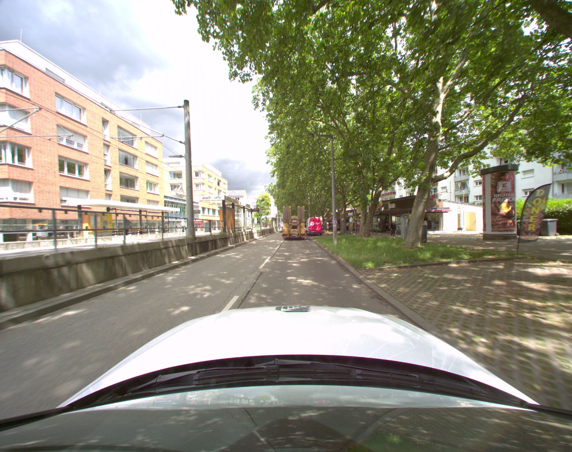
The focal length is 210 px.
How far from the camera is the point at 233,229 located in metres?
16.7

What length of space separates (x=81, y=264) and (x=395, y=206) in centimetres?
2714

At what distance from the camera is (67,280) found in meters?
4.50

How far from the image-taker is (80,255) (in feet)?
15.6

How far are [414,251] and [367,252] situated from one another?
181 centimetres

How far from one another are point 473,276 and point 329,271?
148 inches

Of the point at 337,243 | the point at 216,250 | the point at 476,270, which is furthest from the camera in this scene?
the point at 337,243

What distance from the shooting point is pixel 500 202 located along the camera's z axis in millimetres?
12203

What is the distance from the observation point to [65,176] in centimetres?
1972

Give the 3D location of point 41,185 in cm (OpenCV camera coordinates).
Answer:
(-2064, -325, 1777)

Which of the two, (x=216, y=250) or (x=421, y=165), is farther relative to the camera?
(x=216, y=250)

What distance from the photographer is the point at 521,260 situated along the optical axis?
6.60 metres

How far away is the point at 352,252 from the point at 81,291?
8772 mm

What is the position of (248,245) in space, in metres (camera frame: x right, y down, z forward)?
(-3.24, 1.62, 16.80)

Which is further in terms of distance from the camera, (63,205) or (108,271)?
(63,205)

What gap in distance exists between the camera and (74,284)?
4616 millimetres

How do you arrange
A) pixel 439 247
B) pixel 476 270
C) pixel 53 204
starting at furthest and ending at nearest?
pixel 53 204
pixel 439 247
pixel 476 270

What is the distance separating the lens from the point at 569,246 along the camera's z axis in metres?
8.25

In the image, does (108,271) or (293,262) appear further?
(293,262)

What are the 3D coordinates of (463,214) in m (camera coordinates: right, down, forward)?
(18.12, -1.08, 22.38)

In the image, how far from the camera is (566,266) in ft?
18.2

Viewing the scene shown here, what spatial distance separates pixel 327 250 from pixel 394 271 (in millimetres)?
5896

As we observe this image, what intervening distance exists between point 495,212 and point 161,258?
1721cm
